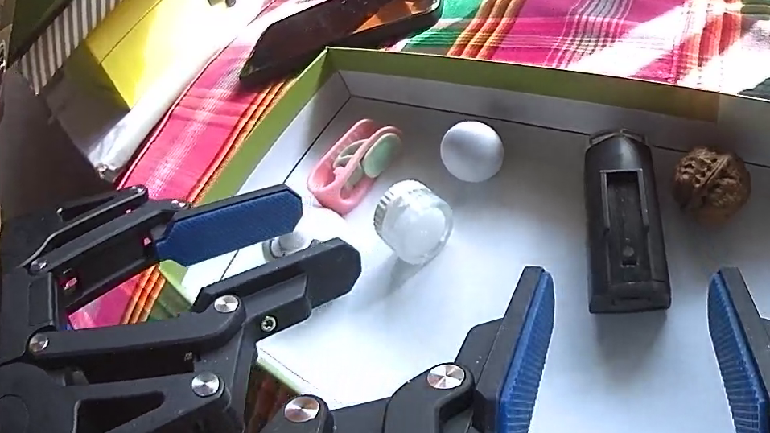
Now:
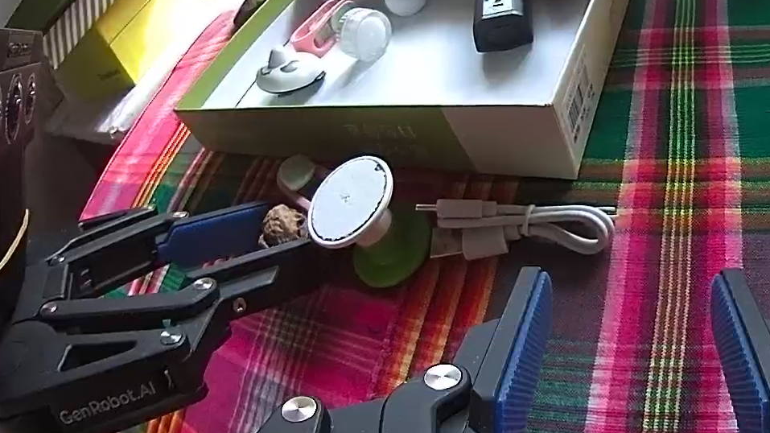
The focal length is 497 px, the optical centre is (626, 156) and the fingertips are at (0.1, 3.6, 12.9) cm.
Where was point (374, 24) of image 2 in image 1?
[429, 219]
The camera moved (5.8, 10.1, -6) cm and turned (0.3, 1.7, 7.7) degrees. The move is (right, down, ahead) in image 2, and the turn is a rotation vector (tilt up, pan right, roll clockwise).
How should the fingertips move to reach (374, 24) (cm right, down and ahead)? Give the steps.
In image 1: (429, 219)
Lens distortion: too large to triangulate
Depth ≈ 22.7 cm
Right of the camera ≈ -13.1 cm
Down from the camera ≈ -6.9 cm
From the fingertips = (right, down, depth) - fingertips = (-13.1, -6.9, 22.7) - (0.1, 3.6, 12.9) = (-13.2, -10.5, 9.8) cm
Between the fingers? no
